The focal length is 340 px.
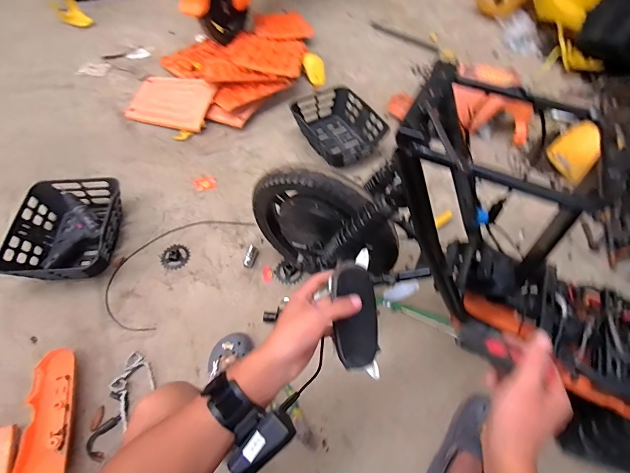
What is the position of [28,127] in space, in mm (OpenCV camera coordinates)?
(-1137, -431, 1330)

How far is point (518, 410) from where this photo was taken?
0.33m

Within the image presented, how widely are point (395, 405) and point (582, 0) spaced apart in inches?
84.28

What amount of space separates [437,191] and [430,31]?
104.1cm

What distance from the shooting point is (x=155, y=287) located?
3.235 feet

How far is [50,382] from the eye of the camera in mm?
827

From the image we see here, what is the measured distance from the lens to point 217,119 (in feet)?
4.36

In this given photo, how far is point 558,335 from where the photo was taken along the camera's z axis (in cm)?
63.9

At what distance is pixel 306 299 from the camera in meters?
0.42

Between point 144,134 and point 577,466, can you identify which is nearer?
point 577,466

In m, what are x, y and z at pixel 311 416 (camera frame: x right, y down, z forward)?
(-0.008, 0.437, 0.815)

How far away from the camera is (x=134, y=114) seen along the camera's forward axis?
134.6 cm

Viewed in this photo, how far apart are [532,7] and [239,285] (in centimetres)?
212.8

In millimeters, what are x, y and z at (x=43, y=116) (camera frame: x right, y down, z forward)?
(-1087, -482, 1341)

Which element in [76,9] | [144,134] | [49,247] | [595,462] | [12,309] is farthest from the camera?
[76,9]

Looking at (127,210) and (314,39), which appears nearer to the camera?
(127,210)

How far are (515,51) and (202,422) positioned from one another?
2038 millimetres

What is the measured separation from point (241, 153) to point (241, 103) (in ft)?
0.66

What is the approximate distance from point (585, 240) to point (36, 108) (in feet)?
6.78

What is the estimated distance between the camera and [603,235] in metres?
1.10

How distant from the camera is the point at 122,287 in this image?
3.211 ft

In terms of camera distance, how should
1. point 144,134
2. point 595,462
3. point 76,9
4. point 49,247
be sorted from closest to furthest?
point 595,462 < point 49,247 < point 144,134 < point 76,9

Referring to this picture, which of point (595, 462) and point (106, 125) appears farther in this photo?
point (106, 125)
